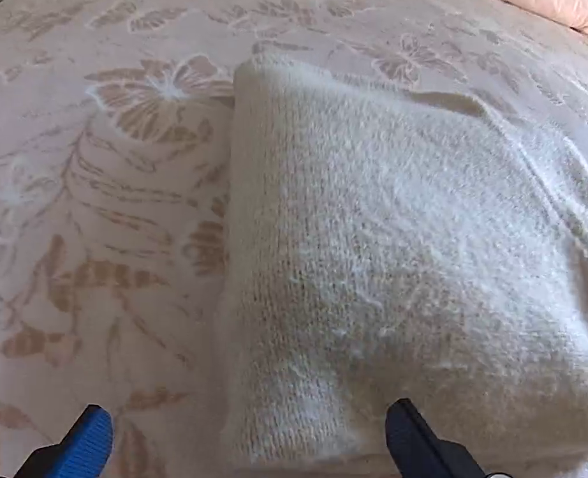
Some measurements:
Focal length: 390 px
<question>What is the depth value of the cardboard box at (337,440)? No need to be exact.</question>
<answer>No cardboard box in view, so I can't say.</answer>
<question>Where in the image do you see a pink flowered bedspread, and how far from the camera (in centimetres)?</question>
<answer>(24,239), 19 centimetres</answer>
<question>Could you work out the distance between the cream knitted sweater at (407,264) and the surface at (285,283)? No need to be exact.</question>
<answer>4 centimetres</answer>
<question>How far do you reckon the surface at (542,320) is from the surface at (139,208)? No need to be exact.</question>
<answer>22 centimetres</answer>
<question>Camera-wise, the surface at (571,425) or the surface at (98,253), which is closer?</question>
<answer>The surface at (571,425)</answer>
